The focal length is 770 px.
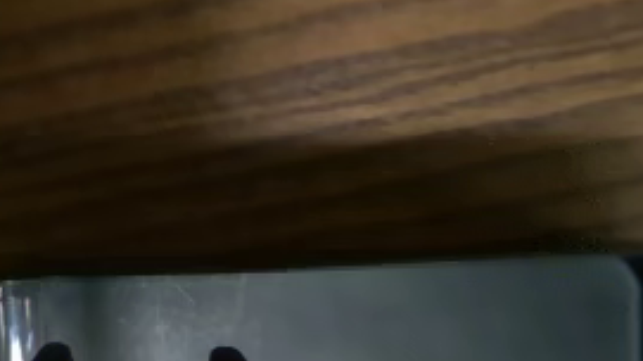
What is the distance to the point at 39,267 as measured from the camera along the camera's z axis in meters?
0.176

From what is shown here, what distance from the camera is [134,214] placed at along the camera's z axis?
0.182 meters

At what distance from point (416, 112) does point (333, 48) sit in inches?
1.03

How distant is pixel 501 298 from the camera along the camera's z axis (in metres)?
0.208

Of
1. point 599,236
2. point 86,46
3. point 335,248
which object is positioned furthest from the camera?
point 599,236

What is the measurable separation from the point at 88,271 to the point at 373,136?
0.252 feet

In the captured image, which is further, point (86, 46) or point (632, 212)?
point (632, 212)

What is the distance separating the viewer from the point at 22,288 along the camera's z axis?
172 millimetres

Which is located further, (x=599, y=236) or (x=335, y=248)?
(x=599, y=236)

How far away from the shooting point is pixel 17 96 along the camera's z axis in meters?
0.171

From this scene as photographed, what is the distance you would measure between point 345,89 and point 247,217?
0.039 m

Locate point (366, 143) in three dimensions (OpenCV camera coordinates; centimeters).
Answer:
(1.0, -0.9, 19.7)

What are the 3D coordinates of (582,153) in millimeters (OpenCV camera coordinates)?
(64, -8, 214)

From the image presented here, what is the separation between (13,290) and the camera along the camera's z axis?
171mm

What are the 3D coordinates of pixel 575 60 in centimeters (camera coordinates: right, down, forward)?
(6.2, -3.1, 21.1)

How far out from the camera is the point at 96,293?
0.177 metres

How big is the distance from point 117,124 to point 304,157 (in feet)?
0.153

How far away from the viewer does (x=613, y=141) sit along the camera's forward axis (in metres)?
0.216

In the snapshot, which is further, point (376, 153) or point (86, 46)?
point (376, 153)

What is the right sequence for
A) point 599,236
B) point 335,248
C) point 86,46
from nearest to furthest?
point 86,46 < point 335,248 < point 599,236

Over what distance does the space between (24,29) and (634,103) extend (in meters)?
0.154

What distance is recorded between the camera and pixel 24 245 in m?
0.175

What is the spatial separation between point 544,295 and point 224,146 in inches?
3.47
